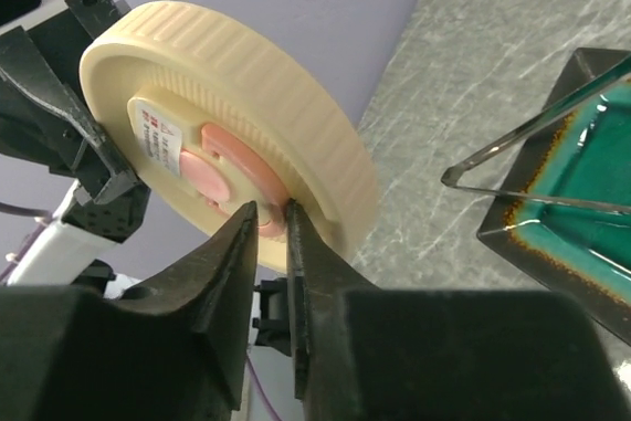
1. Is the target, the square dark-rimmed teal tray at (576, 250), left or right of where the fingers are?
right
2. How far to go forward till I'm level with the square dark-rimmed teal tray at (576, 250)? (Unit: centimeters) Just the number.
9
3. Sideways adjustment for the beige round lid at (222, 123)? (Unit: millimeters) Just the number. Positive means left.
14
